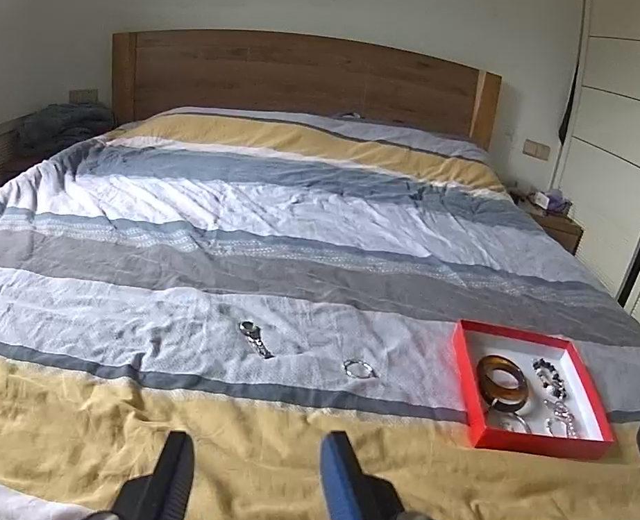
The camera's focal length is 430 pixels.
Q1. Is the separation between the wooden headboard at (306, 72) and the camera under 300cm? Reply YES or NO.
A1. YES

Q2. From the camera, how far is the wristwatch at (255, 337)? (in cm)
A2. about 53.7cm

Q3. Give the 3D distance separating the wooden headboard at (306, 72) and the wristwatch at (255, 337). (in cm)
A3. about 162.3cm

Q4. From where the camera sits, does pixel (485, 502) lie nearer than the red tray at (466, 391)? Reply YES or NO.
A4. YES

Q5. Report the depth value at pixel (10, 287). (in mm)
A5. about 528mm

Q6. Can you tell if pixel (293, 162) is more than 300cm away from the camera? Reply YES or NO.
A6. NO

